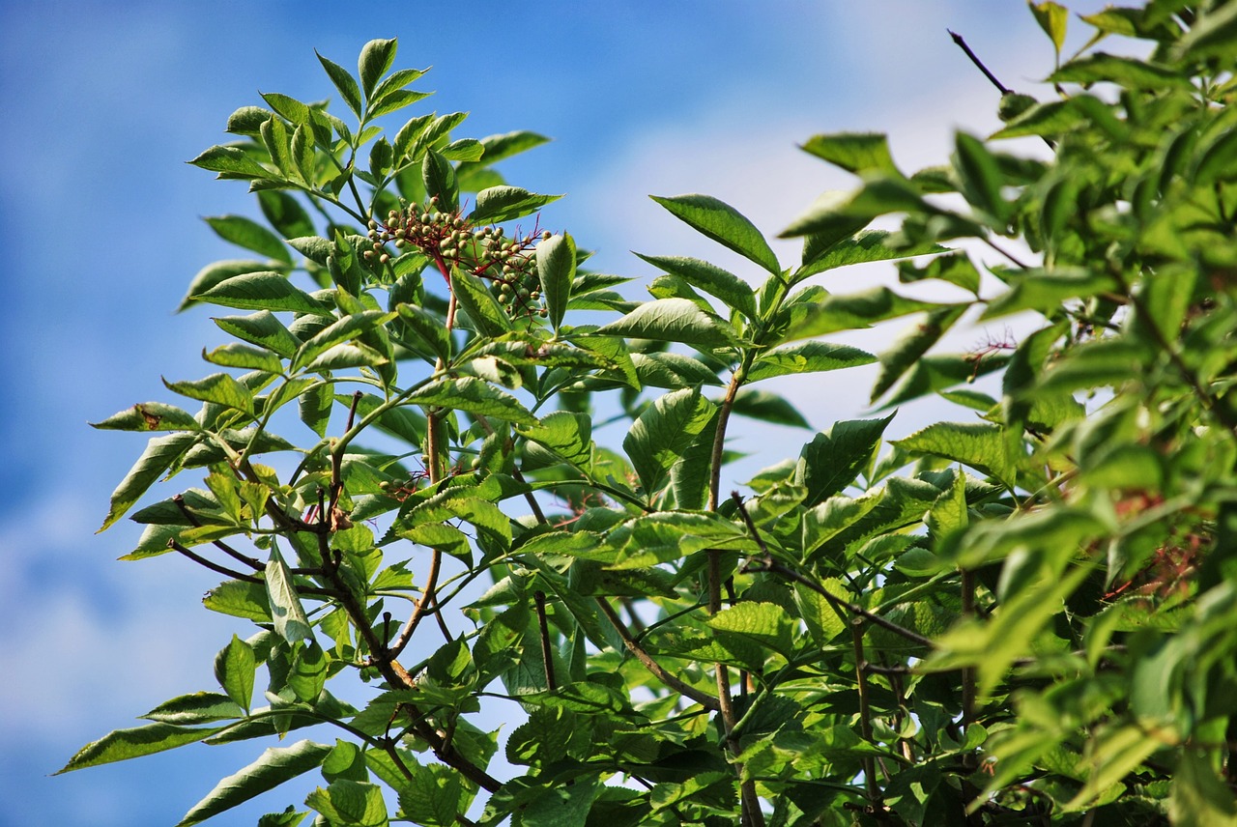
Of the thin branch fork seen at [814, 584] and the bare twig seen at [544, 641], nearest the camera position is the thin branch fork.
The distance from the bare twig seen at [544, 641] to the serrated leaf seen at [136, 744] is 24.8cm.
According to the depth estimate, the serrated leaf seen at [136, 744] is 92.9cm from the camera.
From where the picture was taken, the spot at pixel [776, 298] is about 96.8cm away.
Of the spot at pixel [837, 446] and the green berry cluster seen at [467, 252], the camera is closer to the spot at pixel [837, 446].
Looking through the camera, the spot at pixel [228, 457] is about 92.2cm away.
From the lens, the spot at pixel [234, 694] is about 93.6cm away.
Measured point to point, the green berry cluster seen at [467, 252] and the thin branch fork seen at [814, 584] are 45.6cm apart.
